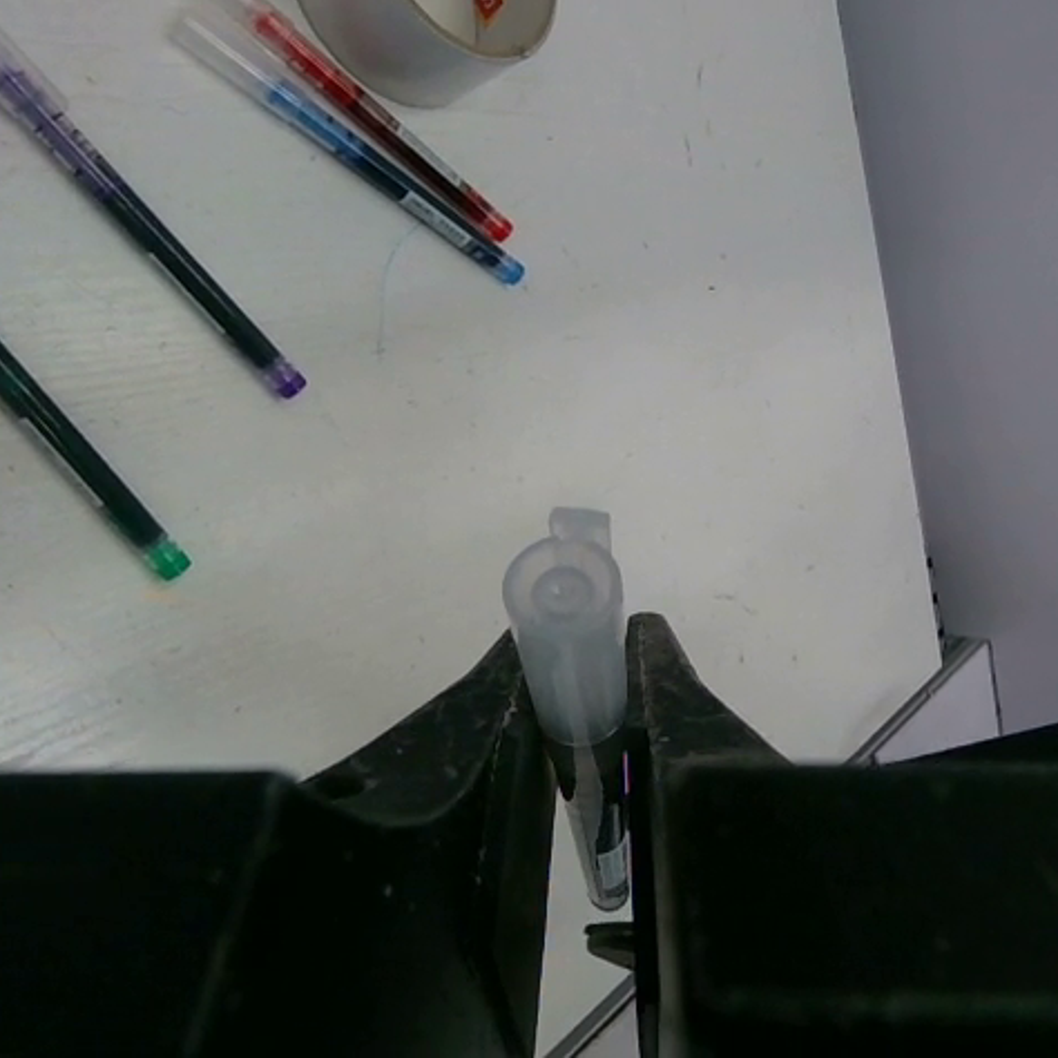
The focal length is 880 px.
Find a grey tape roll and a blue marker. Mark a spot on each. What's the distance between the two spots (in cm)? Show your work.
Grey tape roll: at (418, 63), depth: about 29.9 cm
Blue marker: at (215, 41), depth: about 27.3 cm
Gap in the image plane: about 5.8 cm
Depth gap = 29.9 - 27.3 = 2.6 cm
Total distance = sqrt(gap in the image plane^2 + depth gap^2) = sqrt(5.8^2 + 2.6^2) = 6.4 cm
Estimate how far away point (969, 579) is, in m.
0.681
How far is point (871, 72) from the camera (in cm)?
60.4
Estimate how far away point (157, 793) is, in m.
0.034
